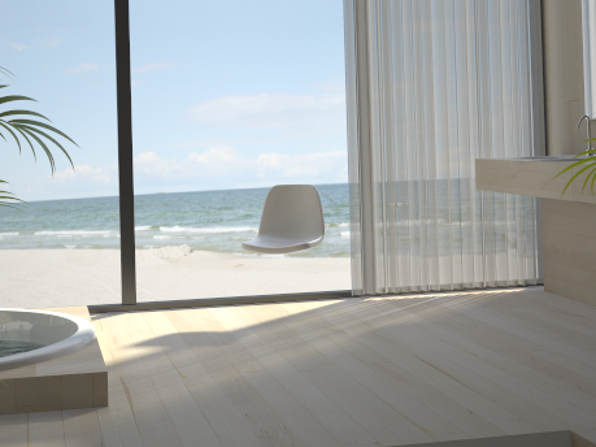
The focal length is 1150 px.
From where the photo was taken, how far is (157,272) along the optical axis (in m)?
16.7

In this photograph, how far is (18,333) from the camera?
544 centimetres

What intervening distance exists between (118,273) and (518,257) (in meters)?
10.6

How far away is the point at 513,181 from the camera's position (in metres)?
6.04

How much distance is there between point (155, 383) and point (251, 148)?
40.3ft

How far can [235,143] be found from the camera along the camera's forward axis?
54.7 ft

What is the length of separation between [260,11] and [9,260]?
5.02 metres

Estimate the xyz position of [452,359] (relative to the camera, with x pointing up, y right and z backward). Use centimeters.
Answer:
(-56, 64, -485)

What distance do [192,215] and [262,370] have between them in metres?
12.1

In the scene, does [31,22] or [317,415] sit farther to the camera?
[31,22]

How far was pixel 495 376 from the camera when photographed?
451 centimetres

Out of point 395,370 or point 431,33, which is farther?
point 431,33

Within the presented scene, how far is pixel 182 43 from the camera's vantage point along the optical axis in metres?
16.5

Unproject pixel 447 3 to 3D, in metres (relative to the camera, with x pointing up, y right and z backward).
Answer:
(1.26, 0.86, -6.53)

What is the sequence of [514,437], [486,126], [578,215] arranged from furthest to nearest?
1. [486,126]
2. [578,215]
3. [514,437]

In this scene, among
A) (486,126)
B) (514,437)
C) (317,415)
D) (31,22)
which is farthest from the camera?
(31,22)

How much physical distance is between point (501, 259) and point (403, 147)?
88 centimetres

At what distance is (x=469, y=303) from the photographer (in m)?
6.32

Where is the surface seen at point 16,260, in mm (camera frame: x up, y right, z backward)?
(-509, -3944, -16191)

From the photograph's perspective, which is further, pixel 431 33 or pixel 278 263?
pixel 278 263

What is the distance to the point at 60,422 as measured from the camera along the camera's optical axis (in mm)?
3970

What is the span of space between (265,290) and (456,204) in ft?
34.2

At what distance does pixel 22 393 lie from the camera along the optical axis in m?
4.11
